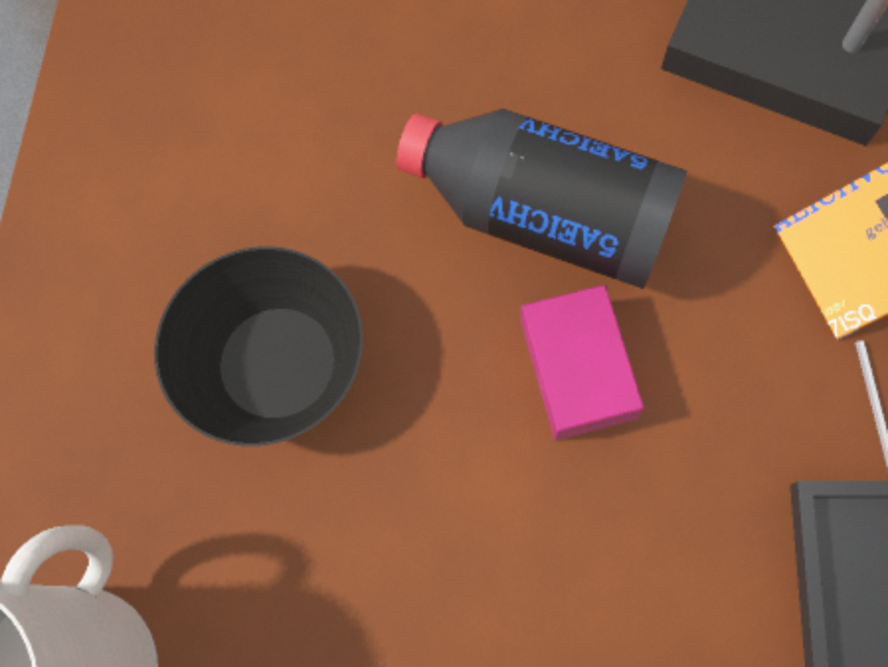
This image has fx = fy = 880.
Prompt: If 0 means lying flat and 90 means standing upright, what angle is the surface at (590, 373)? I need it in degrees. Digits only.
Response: 0

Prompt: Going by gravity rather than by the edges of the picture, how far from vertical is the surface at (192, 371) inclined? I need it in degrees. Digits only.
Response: 30

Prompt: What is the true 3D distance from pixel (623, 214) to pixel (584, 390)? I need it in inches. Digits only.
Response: 3.3

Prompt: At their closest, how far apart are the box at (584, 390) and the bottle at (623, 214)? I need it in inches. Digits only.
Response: 0.2

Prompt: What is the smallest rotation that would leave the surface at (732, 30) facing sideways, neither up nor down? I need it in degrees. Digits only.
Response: 90

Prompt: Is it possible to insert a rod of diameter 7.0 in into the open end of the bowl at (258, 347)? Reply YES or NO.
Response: NO

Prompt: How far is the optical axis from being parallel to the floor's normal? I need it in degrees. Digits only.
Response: 17

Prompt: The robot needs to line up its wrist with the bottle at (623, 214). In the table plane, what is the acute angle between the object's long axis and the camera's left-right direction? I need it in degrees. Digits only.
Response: 22

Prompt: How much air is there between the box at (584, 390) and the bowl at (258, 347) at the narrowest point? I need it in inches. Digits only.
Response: 3.1

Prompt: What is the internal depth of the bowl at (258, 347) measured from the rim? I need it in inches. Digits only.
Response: 1.4

